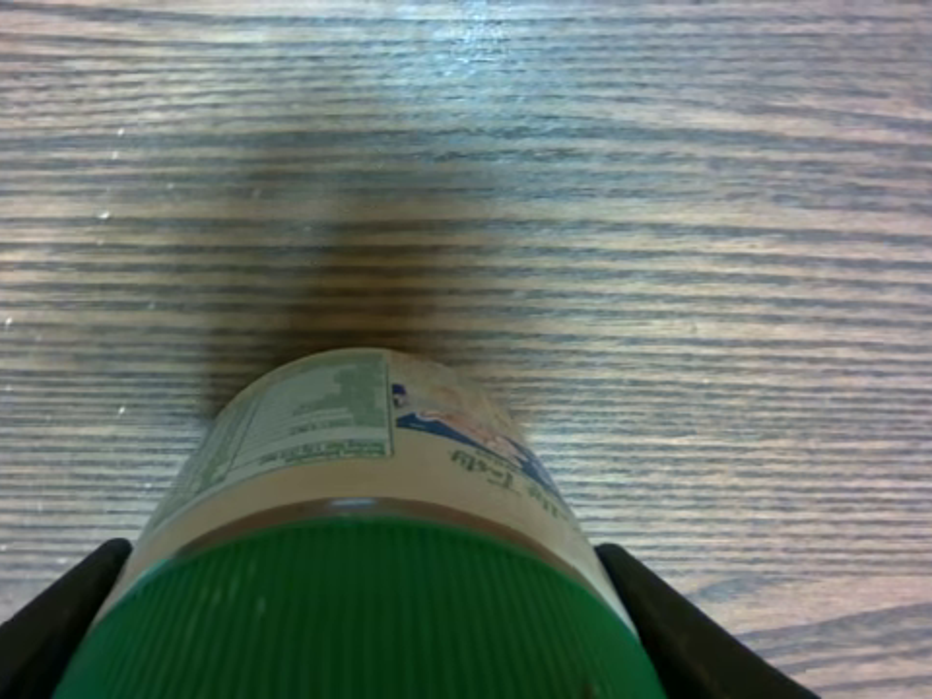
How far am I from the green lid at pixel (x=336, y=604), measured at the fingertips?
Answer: Approximately 45 mm
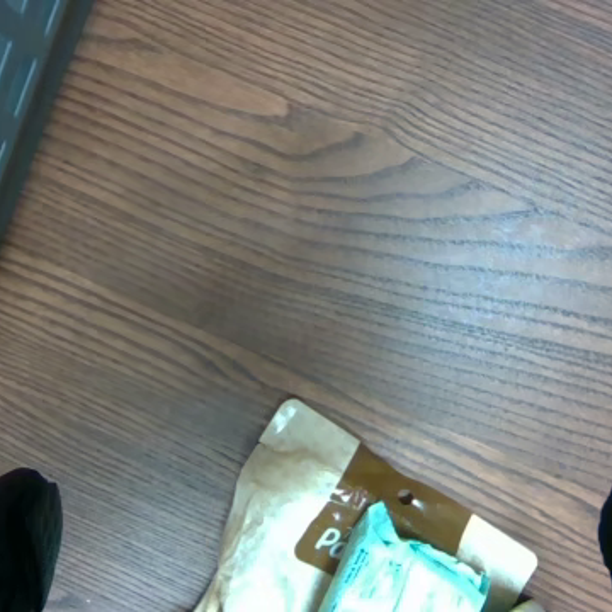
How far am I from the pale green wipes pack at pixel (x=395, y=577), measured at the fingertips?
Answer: Approximately 183 mm
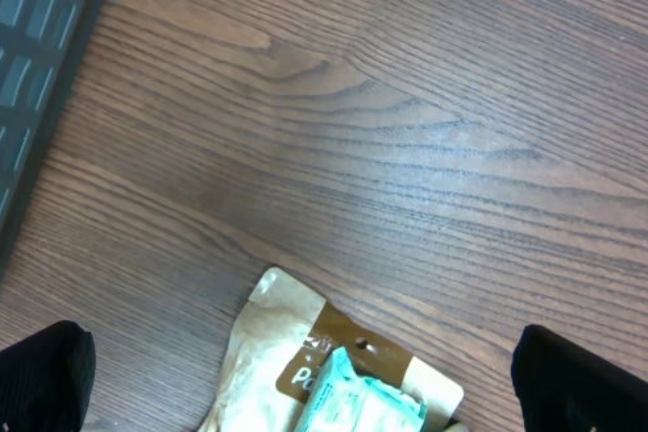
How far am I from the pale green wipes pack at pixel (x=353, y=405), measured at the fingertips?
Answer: Approximately 184 mm
